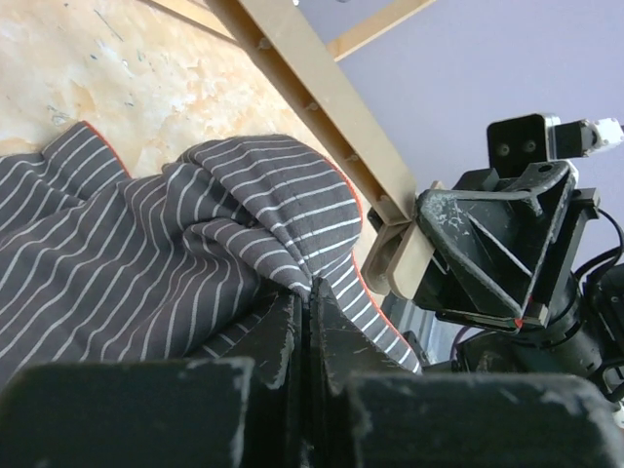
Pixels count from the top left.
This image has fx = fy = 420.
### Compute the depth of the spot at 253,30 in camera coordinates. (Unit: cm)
13.9 cm

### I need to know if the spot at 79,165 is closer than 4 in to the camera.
no

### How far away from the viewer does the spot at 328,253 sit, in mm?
132 mm

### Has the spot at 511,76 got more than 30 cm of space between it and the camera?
yes

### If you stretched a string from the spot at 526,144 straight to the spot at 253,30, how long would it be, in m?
0.217 m

